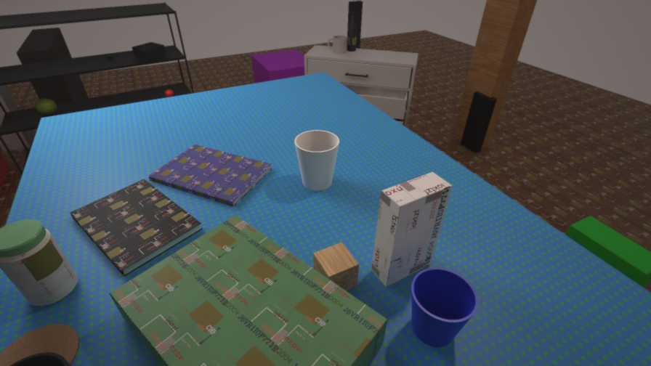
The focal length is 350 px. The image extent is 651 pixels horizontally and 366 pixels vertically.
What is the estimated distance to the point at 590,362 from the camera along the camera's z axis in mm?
455

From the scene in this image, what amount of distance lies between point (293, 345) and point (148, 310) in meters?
0.194

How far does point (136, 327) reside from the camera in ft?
1.409

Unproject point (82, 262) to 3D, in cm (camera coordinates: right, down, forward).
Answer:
(-40.4, 13.2, 58.3)

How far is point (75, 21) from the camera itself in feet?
4.895

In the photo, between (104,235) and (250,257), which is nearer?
(250,257)

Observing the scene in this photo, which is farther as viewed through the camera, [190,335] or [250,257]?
[250,257]

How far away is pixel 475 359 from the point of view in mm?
456

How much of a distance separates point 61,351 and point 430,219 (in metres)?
0.526

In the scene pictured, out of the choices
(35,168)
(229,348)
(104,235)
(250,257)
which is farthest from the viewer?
(35,168)

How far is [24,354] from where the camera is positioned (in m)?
0.453

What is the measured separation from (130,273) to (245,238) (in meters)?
0.198

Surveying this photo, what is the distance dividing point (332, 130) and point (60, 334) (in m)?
0.713

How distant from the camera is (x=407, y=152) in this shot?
2.867 feet

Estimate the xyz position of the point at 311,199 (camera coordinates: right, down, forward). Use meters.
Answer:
(-0.029, 0.034, 0.722)

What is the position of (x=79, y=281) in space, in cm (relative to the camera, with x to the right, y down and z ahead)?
(-38.7, 15.5, 55.2)

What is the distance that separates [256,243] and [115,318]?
0.726 feet

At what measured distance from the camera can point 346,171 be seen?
2.647 feet

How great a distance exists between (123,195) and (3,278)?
22.2 centimetres

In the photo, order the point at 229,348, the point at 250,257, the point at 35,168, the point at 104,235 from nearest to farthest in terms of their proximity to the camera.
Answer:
the point at 229,348 < the point at 250,257 < the point at 104,235 < the point at 35,168

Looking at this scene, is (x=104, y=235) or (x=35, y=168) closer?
(x=104, y=235)

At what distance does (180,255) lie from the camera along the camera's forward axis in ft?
1.717

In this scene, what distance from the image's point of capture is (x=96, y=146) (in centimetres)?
88.8
